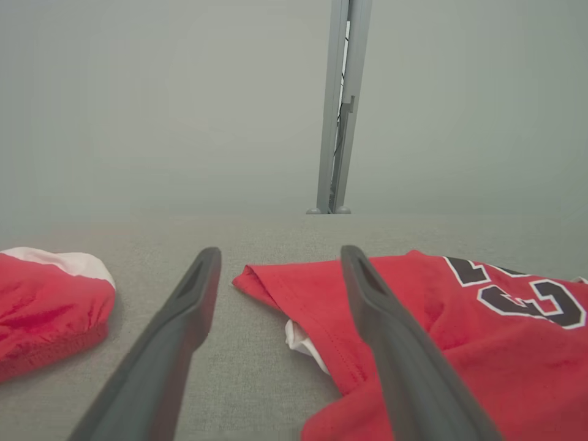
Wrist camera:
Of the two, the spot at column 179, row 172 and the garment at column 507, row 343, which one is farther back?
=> spot at column 179, row 172
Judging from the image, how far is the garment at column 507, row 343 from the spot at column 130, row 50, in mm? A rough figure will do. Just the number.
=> 732
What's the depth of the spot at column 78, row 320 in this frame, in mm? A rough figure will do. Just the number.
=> 210
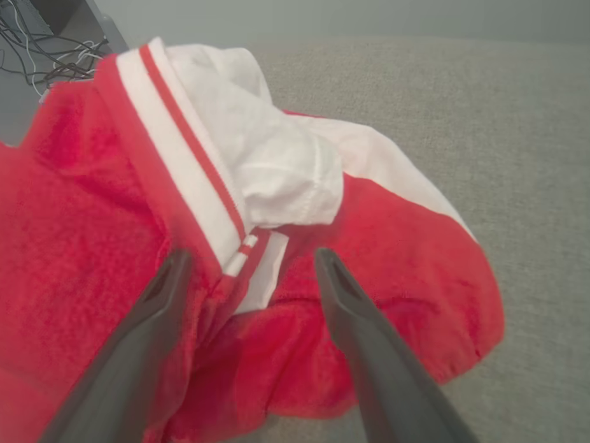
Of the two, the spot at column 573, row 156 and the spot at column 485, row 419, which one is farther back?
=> spot at column 573, row 156
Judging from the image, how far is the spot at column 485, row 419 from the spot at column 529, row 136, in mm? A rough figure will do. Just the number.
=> 161
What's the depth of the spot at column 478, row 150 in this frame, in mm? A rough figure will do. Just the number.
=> 197
